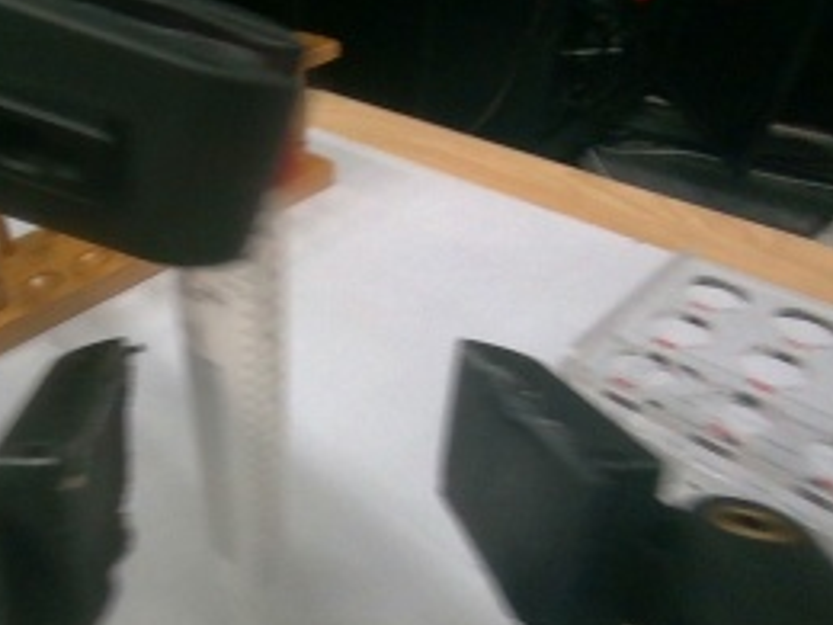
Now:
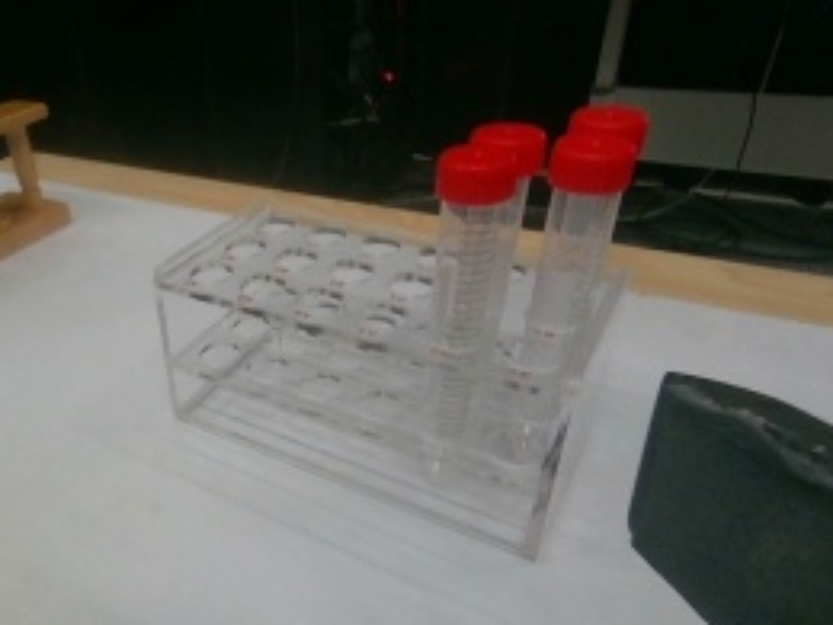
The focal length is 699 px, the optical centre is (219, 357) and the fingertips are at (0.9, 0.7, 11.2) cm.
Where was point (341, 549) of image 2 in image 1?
out of view
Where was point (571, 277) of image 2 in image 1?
out of view
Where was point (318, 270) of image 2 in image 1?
[824, 395]
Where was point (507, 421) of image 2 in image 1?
out of view
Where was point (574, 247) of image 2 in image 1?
out of view
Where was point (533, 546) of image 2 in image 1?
out of view
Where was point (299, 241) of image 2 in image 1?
[769, 332]
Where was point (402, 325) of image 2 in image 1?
out of view
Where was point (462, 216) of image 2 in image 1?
out of view
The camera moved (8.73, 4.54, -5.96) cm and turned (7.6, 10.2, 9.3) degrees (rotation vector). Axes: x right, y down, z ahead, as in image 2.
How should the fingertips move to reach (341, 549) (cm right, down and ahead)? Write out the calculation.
In image 1: out of view, so can't triangulate
Depth by eye ≈ 24.2 cm
Right of the camera = (x − centre x) × depth ÷ focal length = (341 − 219) × 24.2 ÷ 699 = 4.2 cm
Down from the camera = (y − centre y) × depth ÷ focal length = (549 − 357) × 24.2 ÷ 699 = 6.6 cm
Offset = (right, down, depth) − fingertips = (4.2, 6.6, 24.2) − (0.9, 0.7, 11.2) = (3.3, 5.9, 13.0) cm
If I closed now, would that point be between the fingertips? no
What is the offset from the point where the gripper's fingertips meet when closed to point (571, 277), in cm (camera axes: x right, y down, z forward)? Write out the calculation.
In image 1: out of view, so can't triangulate
Depth by eye ≈ 20.8 cm
Right of the camera = (x − centre x) × depth ÷ focal length = (571 − 219) × 20.8 ÷ 699 = 10.5 cm
Down from the camera = (y − centre y) × depth ÷ focal length = (277 − 357) × 20.8 ÷ 699 = -2.4 cm
Offset = (right, down, depth) − fingertips = (10.5, -2.4, 20.8) − (0.9, 0.7, 11.2) = (9.6, -3.1, 9.6) cm
If I closed now, would that point be between the fingertips? no
